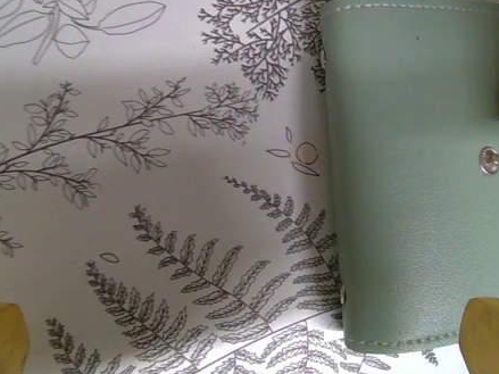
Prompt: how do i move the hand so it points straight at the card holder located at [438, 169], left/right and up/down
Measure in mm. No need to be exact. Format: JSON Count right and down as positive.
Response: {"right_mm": 59, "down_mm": -11}

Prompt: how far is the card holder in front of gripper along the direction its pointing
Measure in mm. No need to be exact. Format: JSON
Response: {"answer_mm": 49}

